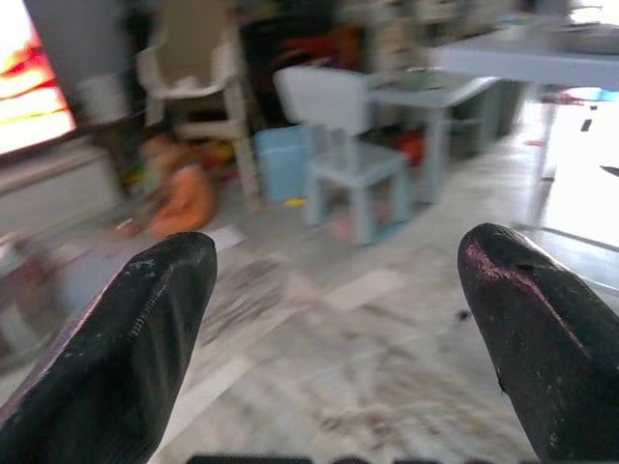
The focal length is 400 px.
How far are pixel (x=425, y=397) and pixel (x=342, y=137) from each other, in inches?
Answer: Roughly 32.6 in.
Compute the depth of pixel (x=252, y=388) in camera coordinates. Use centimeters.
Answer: Looks like 101.4 cm.
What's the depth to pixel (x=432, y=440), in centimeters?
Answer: Roughly 88.1 cm from the viewpoint.
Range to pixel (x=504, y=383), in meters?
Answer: Its depth is about 0.077 m.
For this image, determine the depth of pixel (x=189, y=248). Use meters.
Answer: Close to 0.088 m.
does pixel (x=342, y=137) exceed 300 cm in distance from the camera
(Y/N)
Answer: N
